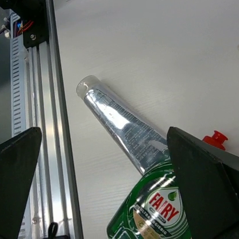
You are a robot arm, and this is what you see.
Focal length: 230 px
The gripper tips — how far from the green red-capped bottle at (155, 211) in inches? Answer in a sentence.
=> Distance is 7.6in.
